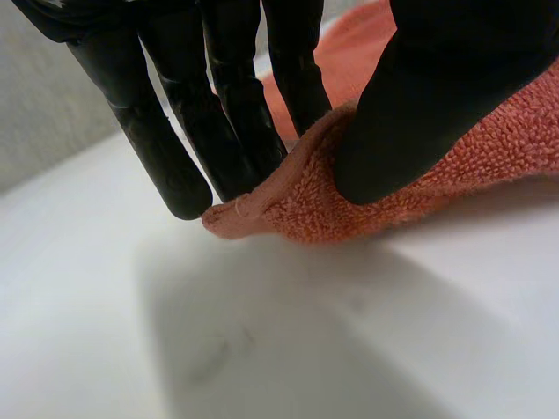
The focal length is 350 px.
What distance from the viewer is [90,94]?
0.567 m

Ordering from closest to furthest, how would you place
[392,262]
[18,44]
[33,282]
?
[392,262], [33,282], [18,44]

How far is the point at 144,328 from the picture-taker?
148 mm

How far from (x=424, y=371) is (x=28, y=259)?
0.987 feet

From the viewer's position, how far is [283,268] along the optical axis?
14.5cm

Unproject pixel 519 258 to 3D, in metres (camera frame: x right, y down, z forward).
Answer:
(0.075, 0.015, 0.107)

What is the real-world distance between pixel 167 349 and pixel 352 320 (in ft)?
0.238

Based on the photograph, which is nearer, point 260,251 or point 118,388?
point 118,388

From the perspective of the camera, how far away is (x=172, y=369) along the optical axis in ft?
0.407

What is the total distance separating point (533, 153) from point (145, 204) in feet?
0.799

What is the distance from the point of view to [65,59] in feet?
1.760

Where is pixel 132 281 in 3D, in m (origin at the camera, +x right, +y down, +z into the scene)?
(-0.079, 0.038, 0.184)

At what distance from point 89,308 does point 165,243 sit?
5.2cm

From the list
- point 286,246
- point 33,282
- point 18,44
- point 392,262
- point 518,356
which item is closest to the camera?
point 518,356

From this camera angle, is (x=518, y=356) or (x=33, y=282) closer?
(x=518, y=356)

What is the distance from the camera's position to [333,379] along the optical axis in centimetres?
9.8

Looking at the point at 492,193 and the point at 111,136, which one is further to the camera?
the point at 111,136

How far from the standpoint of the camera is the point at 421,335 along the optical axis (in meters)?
0.099

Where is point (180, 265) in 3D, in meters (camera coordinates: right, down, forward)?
(-0.051, 0.029, 0.178)

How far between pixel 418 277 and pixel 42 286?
22.9 cm

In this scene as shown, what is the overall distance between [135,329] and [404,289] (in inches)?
4.49

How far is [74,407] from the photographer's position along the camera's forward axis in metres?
0.127

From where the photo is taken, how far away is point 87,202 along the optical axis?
0.336 metres
